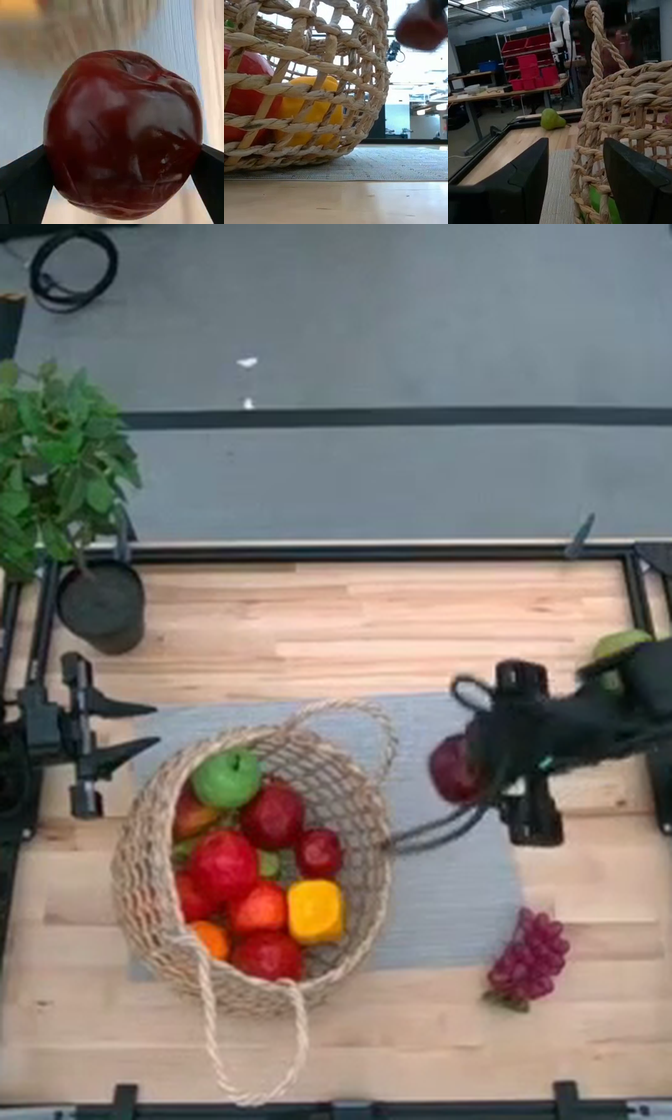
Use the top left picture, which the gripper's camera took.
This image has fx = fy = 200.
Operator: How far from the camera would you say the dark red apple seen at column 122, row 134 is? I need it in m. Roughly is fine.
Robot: Approximately 0.08 metres.
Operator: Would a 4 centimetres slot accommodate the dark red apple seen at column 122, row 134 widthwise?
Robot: no
